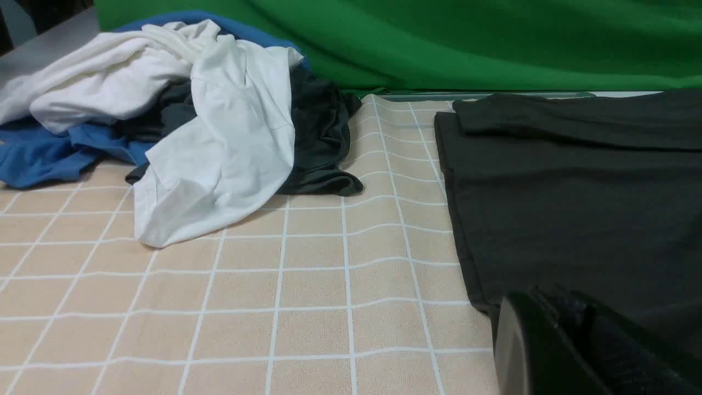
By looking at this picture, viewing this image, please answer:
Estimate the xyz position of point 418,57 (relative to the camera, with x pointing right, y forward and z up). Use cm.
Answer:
(8.1, 61.4, 18.1)

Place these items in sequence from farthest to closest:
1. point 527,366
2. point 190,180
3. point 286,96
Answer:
point 286,96
point 190,180
point 527,366

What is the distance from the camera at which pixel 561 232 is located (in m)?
0.386

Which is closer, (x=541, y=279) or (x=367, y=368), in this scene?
(x=367, y=368)

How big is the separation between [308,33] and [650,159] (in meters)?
0.396

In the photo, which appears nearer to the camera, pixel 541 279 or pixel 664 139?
pixel 541 279

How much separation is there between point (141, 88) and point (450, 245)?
33.2 cm

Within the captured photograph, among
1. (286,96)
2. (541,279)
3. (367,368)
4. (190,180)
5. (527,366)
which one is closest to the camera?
(527,366)

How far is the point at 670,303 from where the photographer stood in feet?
1.061

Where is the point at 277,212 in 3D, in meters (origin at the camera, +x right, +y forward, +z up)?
(-0.063, 0.414, -0.007)

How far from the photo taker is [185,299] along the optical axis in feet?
1.080

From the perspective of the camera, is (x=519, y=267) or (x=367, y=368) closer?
(x=367, y=368)

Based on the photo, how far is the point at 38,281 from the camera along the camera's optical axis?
34.3 cm

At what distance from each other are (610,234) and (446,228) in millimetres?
124

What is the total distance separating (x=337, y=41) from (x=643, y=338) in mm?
560

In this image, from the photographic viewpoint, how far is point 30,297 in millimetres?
329

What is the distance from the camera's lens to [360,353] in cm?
29.1

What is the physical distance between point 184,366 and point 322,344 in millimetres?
79

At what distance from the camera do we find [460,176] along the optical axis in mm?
456

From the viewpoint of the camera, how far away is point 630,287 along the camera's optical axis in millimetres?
334

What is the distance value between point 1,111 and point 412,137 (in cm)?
43.1

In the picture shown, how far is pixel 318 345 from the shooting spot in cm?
29.6

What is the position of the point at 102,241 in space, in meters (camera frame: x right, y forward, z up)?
(-0.191, 0.379, -0.029)
